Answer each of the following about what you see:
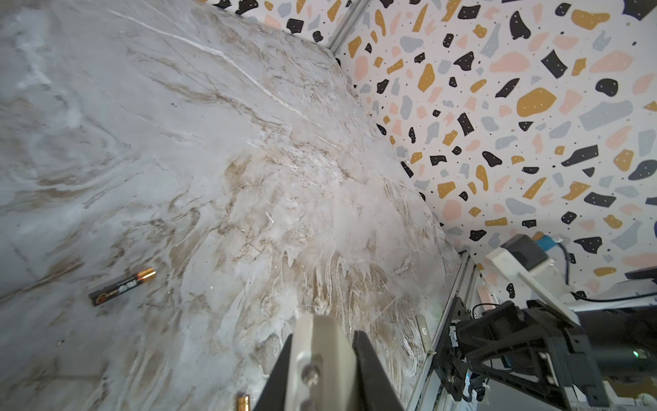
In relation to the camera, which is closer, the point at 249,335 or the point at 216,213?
the point at 249,335

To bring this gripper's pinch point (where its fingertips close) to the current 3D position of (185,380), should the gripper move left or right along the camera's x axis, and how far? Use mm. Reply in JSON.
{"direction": "left", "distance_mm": 116}

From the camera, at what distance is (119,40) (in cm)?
28.9

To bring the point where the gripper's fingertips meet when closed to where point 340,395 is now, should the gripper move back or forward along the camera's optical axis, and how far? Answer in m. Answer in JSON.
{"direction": "back", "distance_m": 0.033}

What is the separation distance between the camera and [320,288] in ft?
1.030

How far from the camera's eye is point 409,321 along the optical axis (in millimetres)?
398

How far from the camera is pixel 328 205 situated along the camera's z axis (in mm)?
396

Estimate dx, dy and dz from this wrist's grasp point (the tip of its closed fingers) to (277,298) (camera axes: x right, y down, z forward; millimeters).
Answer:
(-54, 39, 178)

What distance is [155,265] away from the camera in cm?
21.4

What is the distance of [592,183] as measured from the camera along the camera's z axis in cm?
51.0

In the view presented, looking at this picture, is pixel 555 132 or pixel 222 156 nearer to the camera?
pixel 222 156

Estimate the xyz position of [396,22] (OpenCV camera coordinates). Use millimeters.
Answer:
(199, -500, 636)

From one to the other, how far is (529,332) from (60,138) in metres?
0.481

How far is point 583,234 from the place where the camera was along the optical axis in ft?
1.763

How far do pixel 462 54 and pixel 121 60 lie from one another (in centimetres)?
69.3

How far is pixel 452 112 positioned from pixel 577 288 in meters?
0.516

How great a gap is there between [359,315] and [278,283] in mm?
135

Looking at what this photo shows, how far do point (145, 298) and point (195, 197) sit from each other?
107 mm

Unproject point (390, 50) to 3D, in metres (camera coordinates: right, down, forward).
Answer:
(0.193, -0.445, 0.663)

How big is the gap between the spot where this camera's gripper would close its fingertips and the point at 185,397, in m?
0.172

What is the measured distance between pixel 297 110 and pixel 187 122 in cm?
22.0

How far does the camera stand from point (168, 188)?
24.9 cm

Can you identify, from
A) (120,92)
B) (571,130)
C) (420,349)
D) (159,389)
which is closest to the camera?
(159,389)

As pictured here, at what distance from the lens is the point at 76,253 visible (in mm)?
186

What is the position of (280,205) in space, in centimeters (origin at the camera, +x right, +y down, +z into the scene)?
(-6.3, -1.4, 33.2)

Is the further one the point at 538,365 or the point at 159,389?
the point at 538,365

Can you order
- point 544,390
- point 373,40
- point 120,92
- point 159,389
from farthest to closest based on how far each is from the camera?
point 373,40, point 120,92, point 544,390, point 159,389
